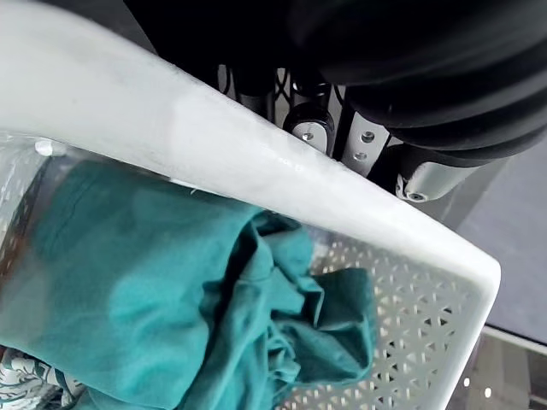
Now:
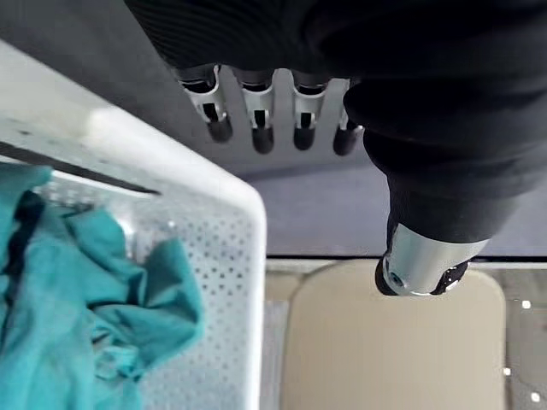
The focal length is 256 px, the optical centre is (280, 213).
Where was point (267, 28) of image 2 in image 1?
on the gripper
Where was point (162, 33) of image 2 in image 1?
on the gripper
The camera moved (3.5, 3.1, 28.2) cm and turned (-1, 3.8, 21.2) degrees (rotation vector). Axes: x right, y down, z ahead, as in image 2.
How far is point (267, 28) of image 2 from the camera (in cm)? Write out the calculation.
In image 1: it moves with the camera, so can't triangulate
Depth by eye ≈ 5.9 cm
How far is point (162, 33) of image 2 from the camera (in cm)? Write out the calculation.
In image 1: it moves with the camera, so can't triangulate
Depth by eye ≈ 6.9 cm
